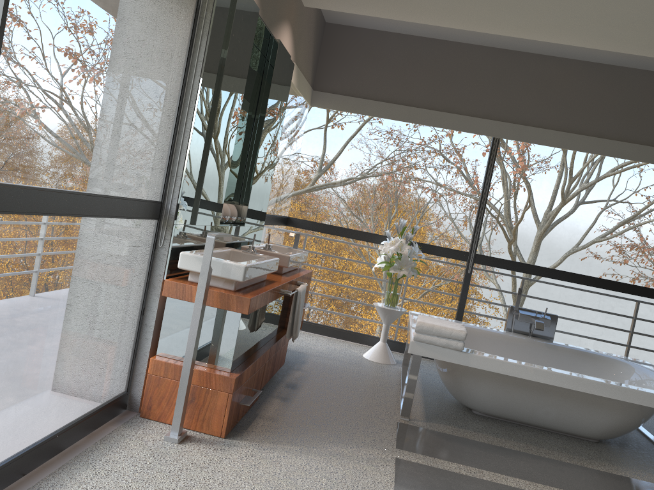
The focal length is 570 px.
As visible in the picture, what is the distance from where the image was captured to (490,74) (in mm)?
5278

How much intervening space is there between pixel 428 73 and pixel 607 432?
3386 millimetres

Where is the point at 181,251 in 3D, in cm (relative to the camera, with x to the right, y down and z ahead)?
(-77, 6, 299)

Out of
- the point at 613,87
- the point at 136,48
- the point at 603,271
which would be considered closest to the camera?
the point at 613,87

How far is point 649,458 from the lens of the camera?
3751mm

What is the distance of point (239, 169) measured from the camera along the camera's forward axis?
400cm

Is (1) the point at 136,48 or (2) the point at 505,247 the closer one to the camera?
(1) the point at 136,48

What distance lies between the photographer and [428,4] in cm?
403

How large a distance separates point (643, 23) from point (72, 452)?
4.08 meters

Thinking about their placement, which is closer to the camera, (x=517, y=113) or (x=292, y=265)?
(x=292, y=265)

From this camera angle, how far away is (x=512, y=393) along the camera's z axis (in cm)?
373

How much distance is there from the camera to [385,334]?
16.4 feet

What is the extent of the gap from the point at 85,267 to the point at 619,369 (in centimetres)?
455

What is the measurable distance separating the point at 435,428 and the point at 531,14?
2829 millimetres

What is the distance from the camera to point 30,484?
6.80 ft

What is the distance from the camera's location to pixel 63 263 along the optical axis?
3038cm

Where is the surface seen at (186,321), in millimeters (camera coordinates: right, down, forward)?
(-711, 414, 2861)

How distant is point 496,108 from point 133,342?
3882mm

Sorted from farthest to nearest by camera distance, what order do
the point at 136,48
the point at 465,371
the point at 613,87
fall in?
1. the point at 136,48
2. the point at 613,87
3. the point at 465,371

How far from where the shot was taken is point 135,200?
2.55m

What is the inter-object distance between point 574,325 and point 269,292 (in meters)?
4.83

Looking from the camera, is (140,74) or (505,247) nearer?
(140,74)

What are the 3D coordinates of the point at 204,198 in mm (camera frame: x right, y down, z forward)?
(-675, -224, 3125)
